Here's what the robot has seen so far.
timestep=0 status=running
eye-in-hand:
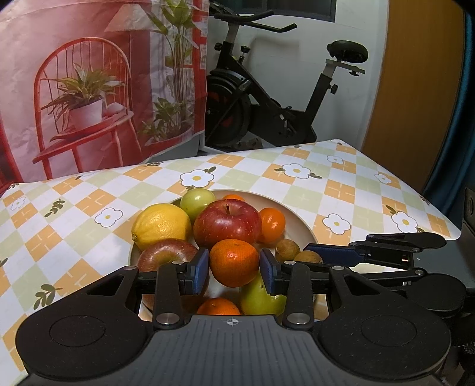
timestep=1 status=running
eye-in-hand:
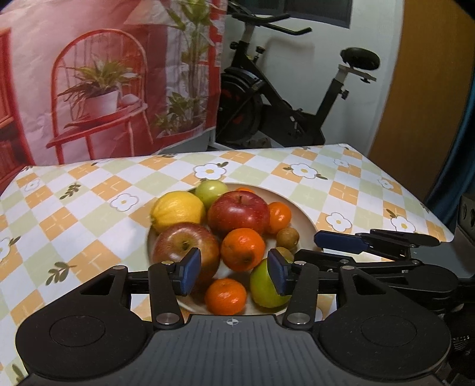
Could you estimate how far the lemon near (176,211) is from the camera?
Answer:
About 221 millimetres
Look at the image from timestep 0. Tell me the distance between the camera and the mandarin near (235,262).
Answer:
About 146 millimetres
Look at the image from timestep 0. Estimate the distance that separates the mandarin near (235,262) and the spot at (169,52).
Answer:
About 1036 millimetres
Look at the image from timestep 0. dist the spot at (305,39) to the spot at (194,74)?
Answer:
About 713 millimetres
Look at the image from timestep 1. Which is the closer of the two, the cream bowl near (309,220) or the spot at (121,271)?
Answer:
The spot at (121,271)
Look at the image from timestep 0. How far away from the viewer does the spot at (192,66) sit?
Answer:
About 985 millimetres
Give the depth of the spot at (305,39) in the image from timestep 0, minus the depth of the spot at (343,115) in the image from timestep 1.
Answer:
-177 millimetres
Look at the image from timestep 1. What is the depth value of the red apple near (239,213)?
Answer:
About 219 millimetres
